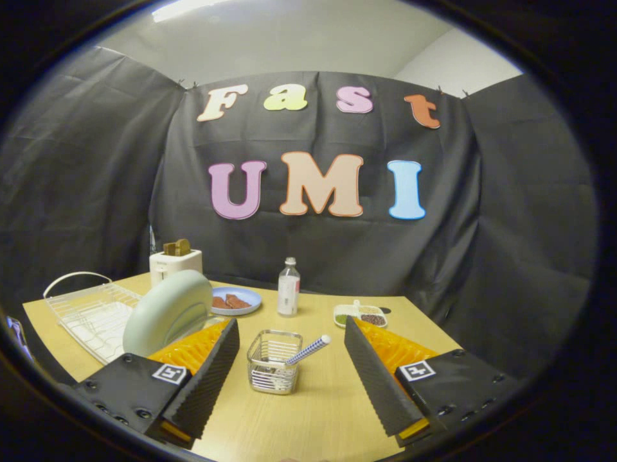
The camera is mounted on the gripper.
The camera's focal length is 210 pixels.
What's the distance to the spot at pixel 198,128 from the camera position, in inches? 37.5 in
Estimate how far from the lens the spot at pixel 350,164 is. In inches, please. 35.7 in
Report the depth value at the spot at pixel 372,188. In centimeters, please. 89.6 cm
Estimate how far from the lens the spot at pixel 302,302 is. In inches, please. 26.5 in
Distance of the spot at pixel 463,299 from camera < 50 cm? no
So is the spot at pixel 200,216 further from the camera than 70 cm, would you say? yes
